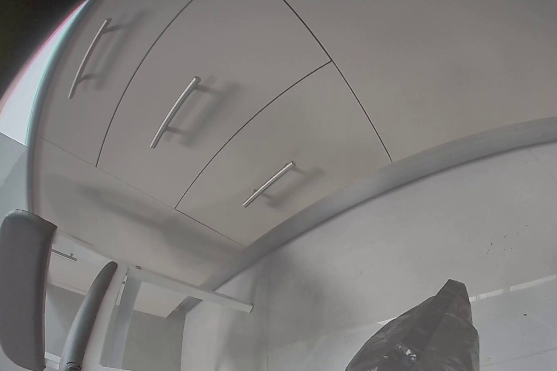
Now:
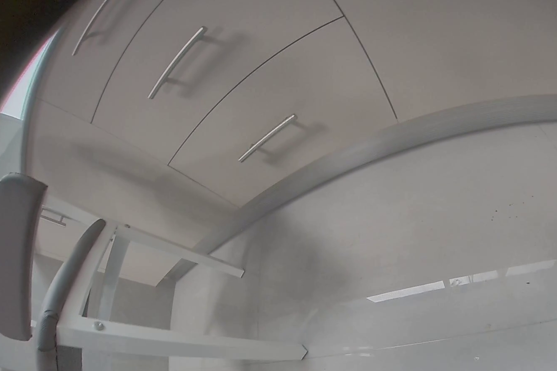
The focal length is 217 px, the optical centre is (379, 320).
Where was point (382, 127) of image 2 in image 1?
[377, 167]
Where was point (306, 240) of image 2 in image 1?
[311, 277]
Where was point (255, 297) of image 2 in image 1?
[264, 332]
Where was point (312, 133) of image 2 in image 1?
[311, 177]
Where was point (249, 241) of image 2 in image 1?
[256, 276]
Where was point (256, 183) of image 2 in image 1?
[261, 224]
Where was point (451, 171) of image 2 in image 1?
[446, 205]
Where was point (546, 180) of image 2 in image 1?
[539, 207]
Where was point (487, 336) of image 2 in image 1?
[487, 368]
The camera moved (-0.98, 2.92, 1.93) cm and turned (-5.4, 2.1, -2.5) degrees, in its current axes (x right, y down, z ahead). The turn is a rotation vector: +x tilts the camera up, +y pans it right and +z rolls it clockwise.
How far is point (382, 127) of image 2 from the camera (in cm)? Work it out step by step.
Match in image 1: (377, 167)
Lens distortion: too large to triangulate
Depth ~ 33.6 cm
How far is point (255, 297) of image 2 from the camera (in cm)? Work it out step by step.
Match in image 1: (264, 332)
Lens distortion: too large to triangulate
Depth ~ 56.3 cm
